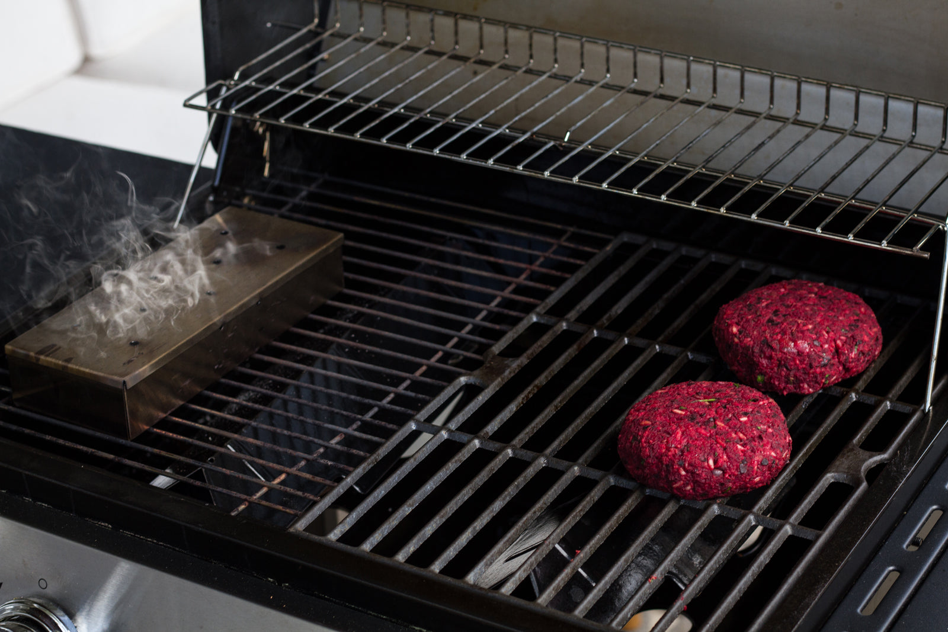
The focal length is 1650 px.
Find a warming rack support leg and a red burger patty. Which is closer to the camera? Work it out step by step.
Warming rack support leg: at (194, 175), depth ≈ 123.8 cm
Red burger patty: at (704, 439), depth ≈ 99.9 cm
Compare the depths: 99.9 < 123.8
Closer to the camera: red burger patty
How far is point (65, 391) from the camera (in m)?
1.045
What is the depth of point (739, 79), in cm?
120.7
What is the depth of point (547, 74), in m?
1.232
